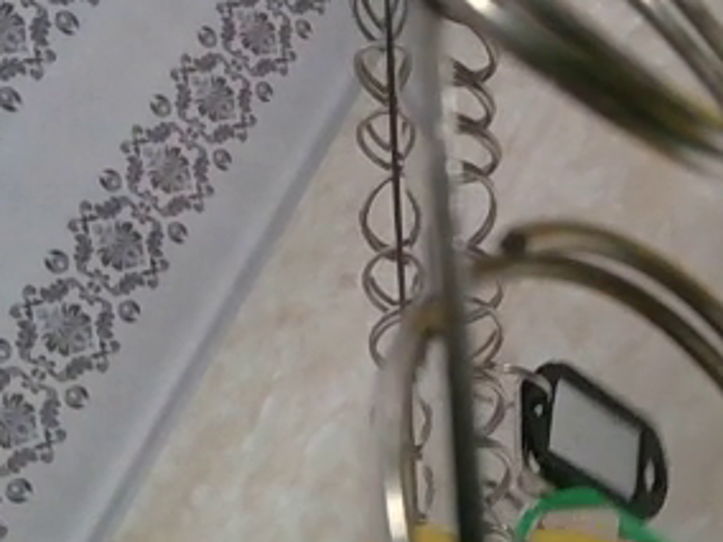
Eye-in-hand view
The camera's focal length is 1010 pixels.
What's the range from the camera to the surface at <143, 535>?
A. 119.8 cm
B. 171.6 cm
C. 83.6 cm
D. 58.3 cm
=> D
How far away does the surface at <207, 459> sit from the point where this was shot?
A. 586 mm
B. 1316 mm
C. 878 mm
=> A
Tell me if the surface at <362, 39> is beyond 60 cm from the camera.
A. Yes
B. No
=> A
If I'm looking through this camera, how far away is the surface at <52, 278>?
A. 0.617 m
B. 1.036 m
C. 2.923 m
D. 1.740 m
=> A
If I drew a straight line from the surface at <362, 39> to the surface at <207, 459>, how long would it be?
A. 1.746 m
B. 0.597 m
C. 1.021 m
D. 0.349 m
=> D
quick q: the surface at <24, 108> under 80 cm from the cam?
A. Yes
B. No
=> A
